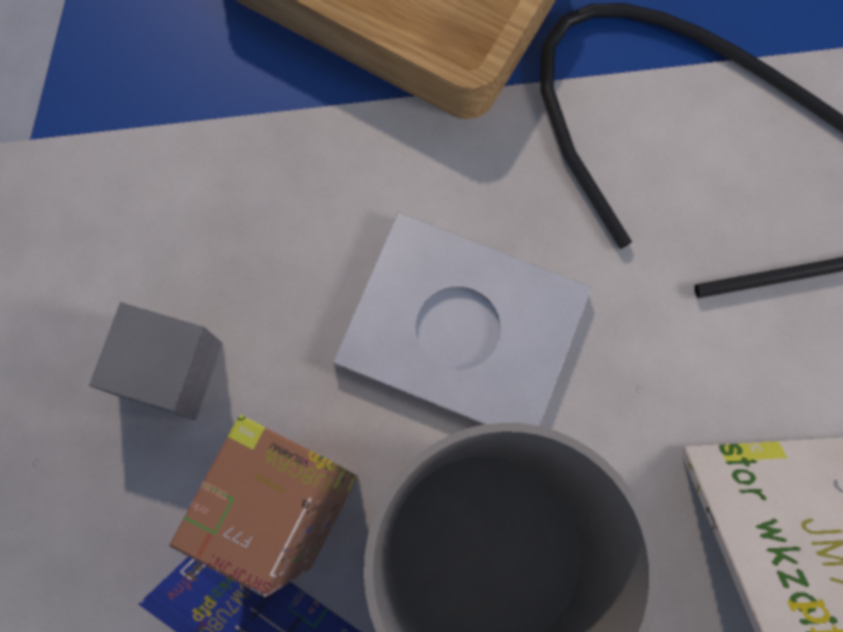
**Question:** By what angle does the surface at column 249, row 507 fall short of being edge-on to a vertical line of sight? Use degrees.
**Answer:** 90

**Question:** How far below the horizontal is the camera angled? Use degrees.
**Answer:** 77

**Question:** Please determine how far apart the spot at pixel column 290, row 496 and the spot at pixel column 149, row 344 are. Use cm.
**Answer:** 11.1

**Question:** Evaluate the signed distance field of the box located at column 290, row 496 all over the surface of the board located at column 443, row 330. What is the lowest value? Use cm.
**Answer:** 3.4

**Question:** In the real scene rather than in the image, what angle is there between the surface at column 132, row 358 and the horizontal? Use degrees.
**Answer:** 0

